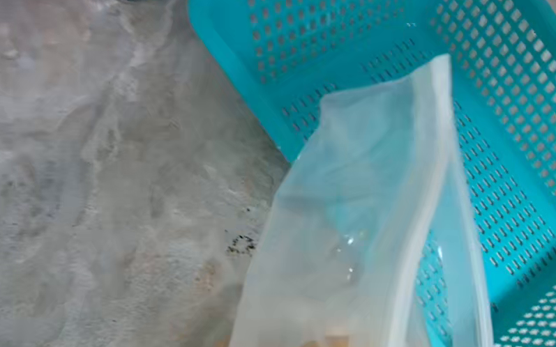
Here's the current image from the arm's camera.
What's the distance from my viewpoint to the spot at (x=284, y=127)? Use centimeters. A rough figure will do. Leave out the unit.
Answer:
33
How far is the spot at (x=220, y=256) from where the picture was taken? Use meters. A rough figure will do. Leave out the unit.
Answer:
0.40
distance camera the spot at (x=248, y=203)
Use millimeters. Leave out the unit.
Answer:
416
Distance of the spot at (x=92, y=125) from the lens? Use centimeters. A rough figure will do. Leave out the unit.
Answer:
44
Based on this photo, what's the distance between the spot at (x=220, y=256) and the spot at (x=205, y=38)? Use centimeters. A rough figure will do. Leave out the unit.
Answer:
15
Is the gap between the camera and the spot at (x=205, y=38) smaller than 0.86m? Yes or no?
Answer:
yes
